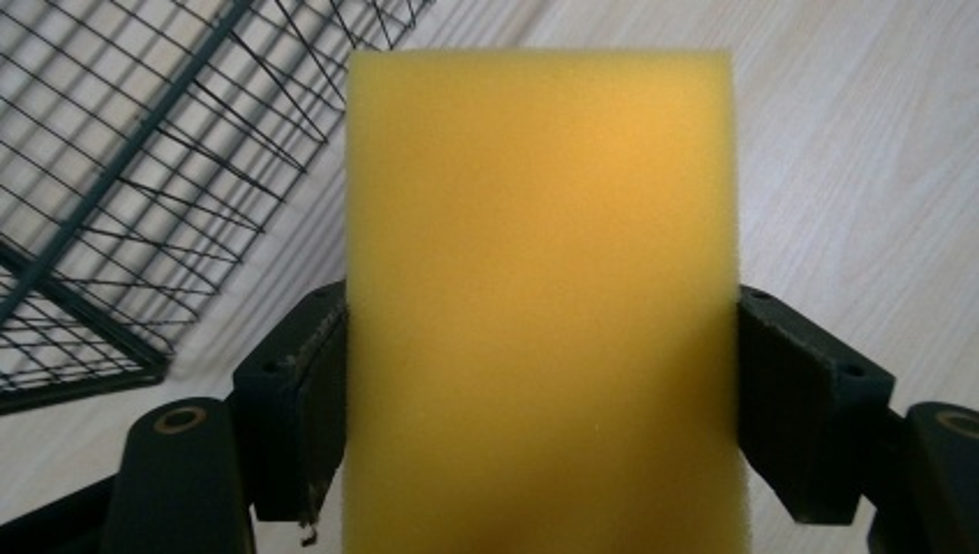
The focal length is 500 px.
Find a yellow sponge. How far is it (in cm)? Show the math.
Location: (541, 289)
Opposite edges: (349, 302), (735, 302)
Apparent size = 735 − 349 = 386 px
Actual size ≈ 6.5 cm
Distance = focal length × actual size / apparent size = 500 × 6.5 / 386 = 8.4 cm
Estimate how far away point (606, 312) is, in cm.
8.2
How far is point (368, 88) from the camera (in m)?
0.082
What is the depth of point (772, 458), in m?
0.076
